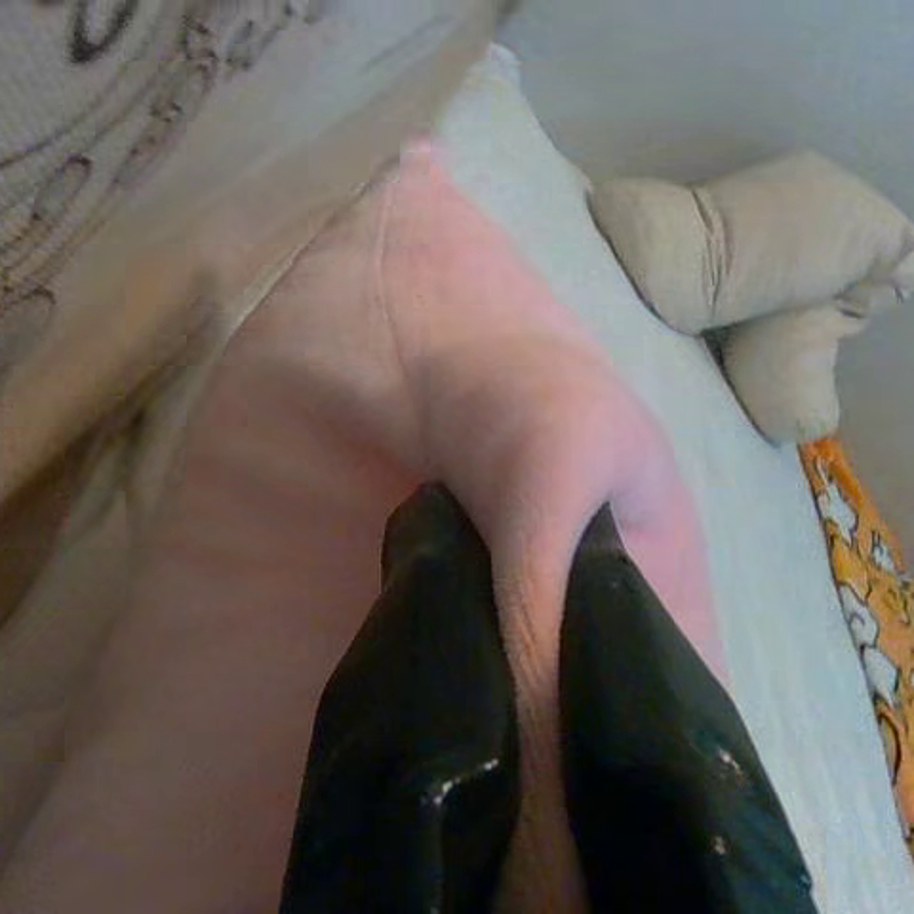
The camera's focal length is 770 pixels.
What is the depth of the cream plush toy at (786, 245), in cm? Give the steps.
Physical size: about 28.5 cm
Edges: (688, 332), (859, 181)
Apparent size = sqrt((859 - 688)^2 + (332 - 181)^2) = 228 px
Depth = focal length * physical size / apparent size = 770 * 28.5 / 228 = 96.2 cm
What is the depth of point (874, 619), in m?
1.03
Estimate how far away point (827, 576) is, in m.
0.99
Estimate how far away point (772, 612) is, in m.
0.77
